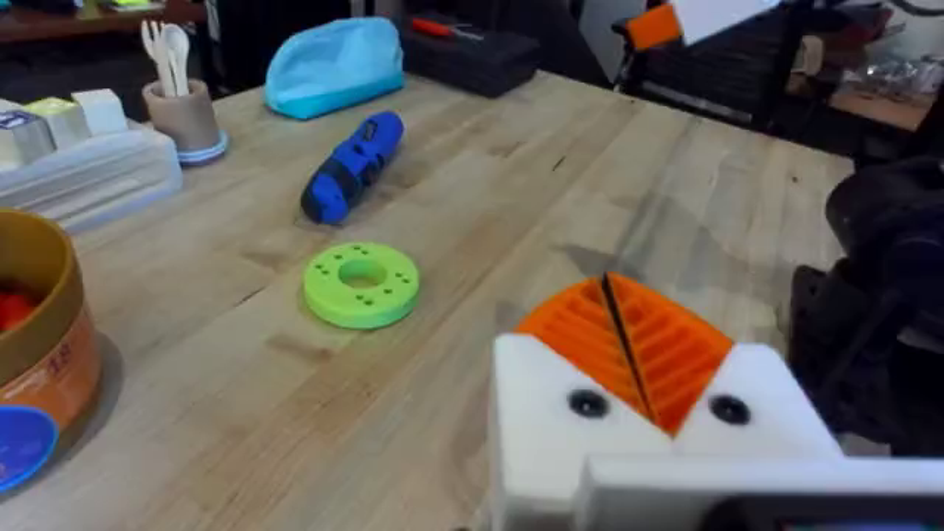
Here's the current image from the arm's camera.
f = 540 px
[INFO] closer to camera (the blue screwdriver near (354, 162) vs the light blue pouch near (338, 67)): The blue screwdriver
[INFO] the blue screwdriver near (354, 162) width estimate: 5.1 cm
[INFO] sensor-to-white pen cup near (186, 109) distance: 52.5 cm
